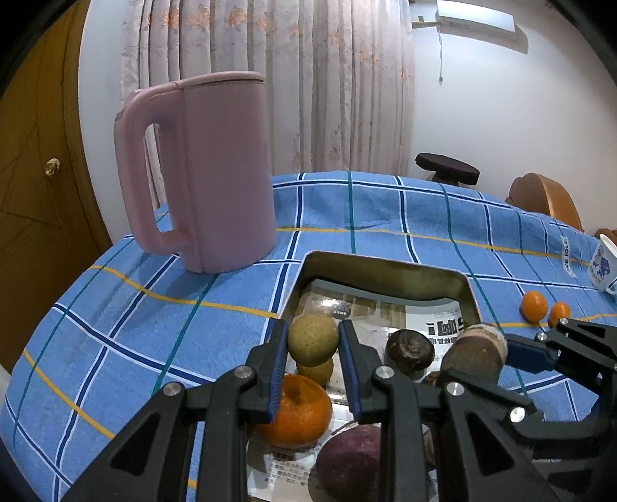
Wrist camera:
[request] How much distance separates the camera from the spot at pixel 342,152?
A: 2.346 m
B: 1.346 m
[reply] B
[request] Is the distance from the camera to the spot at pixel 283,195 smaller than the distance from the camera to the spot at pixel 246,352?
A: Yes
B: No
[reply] B
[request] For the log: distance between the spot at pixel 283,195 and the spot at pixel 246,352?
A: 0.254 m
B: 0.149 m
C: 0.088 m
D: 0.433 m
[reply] A
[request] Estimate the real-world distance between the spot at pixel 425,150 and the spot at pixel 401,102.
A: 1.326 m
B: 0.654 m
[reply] B
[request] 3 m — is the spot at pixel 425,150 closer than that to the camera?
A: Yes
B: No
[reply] A
